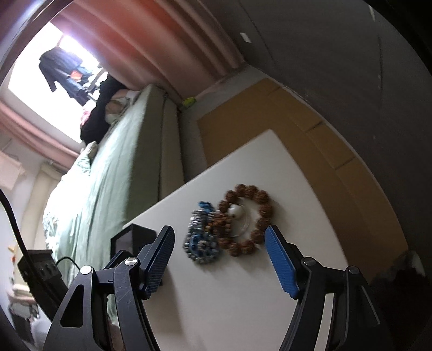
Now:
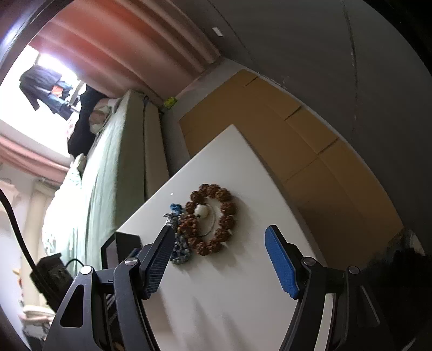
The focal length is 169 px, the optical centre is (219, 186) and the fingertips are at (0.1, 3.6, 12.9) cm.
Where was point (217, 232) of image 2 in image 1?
[254, 233]
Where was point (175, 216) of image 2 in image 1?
[205, 214]
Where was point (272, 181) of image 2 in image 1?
[311, 188]
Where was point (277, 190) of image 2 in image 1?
[316, 197]
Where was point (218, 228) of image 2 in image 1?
[254, 230]
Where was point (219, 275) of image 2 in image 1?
[248, 277]
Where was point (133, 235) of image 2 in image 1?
[149, 230]
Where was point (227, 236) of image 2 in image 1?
[263, 238]
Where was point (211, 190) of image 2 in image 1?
[251, 191]
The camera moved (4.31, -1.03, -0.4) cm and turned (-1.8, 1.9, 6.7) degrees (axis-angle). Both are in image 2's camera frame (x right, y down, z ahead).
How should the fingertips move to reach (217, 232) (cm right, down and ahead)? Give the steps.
In image 1: (254, 233)
Lens distortion: small
With the camera's turn undone = (254, 233) rotated by (1.8, -1.9, -6.7) degrees = (253, 223)
Shift in x = 253 − 217 = 36 px
Pixels from centre = 253 − 219 = 34 px
Depth = (focal length × move right − pixels from centre × move ahead) / shift = (169 × 4.31 − 34 × (-0.4)) / 36 = (728.39 − (-13.6)) / 36 = 741.99 / 36 = 20.6 cm
Right of the camera = (x − centre x) × depth / focal length = (217 − 219) × 20.6 / 169 = -0.2 cm
Down from the camera = (y − centre y) × depth / focal length = (232 − 186) × 20.6 / 169 = 5.6 cm
Offset = (right, down, depth) − fingertips = (-0.2, 5.6, 20.6) − (0.1, 3.6, 12.9) = (-0.3, 2.0, 7.7) cm
Between the fingers? no
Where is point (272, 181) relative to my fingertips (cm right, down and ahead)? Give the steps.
In image 1: (311, 188)
Lens distortion: too large to triangulate
Depth by eye ≈ 19.3 cm
Right of the camera ≈ 6.4 cm
Down from the camera ≈ -0.6 cm
Offset = (right, down, depth) − fingertips = (6.4, -0.6, 19.3) − (0.1, 3.6, 12.9) = (6.3, -4.2, 6.4) cm
Between the fingers? no
